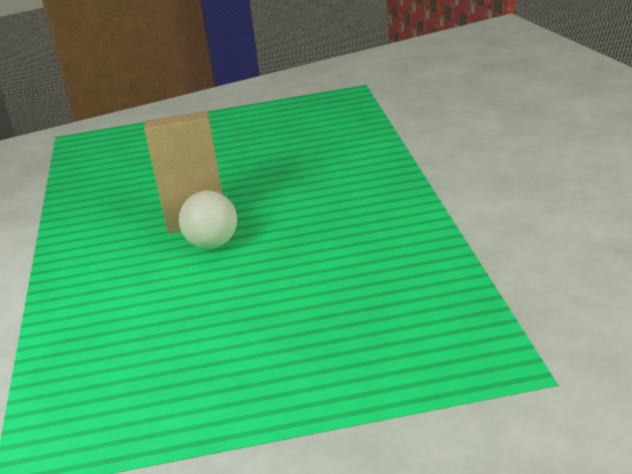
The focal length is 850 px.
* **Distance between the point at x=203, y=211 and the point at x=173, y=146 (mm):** 73mm
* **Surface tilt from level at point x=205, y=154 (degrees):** 90°
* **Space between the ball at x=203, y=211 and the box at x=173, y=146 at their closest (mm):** 4mm
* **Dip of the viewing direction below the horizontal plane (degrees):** 32°
